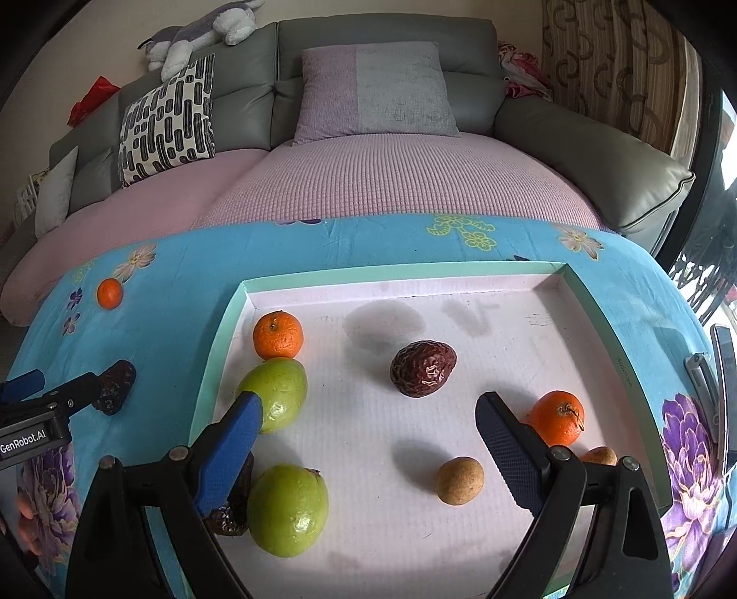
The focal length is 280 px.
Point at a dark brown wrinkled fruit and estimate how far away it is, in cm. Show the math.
Location: (423, 367)
Edges: (405, 394), (436, 341)
Apparent size = √((436 − 405)² + (394 − 341)²) = 61 px
True size ≈ 3.4 cm
Distance from the camera = focal length × true size / apparent size = 280 × 3.4 / 61 = 15.6 cm
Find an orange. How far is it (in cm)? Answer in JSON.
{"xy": [277, 331], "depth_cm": 17.2}
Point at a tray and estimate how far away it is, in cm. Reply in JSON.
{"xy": [525, 329], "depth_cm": 19.4}
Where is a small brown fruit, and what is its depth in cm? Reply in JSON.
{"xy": [459, 479], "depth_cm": 11.1}
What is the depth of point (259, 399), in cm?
10.5
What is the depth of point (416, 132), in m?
0.541
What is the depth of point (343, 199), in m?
0.355
